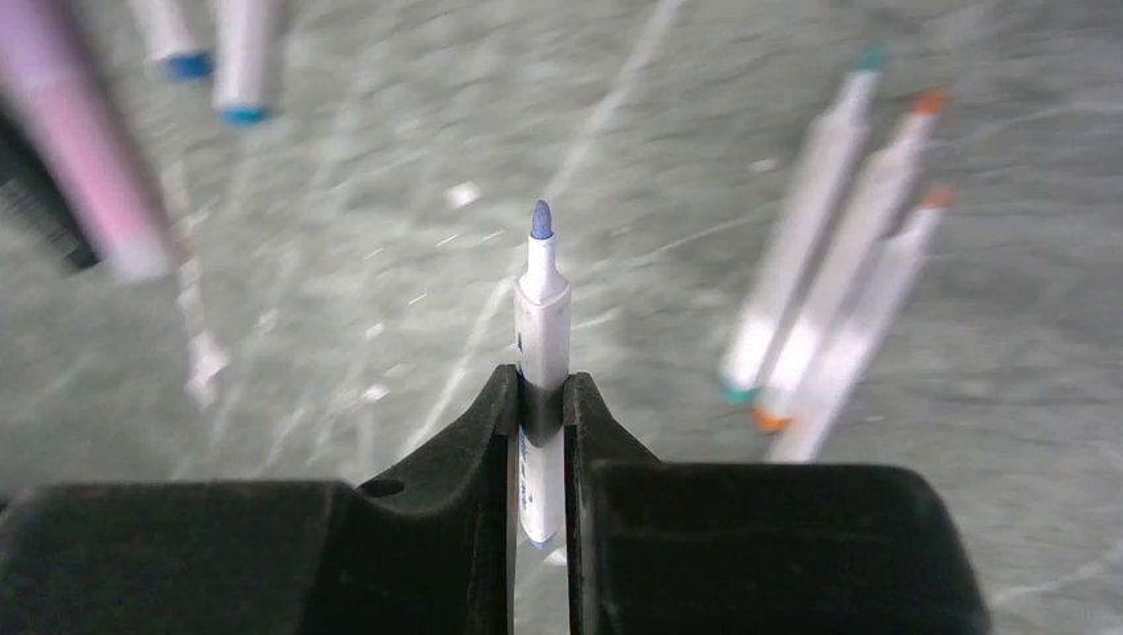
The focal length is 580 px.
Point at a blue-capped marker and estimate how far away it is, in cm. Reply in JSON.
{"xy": [543, 291], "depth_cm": 12.1}
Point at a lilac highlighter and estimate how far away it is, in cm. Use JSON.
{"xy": [80, 138], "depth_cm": 20.2}
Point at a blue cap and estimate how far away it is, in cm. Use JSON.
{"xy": [240, 115], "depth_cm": 19.4}
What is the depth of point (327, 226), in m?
0.21
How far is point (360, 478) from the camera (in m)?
0.26
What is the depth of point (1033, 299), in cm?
17.1
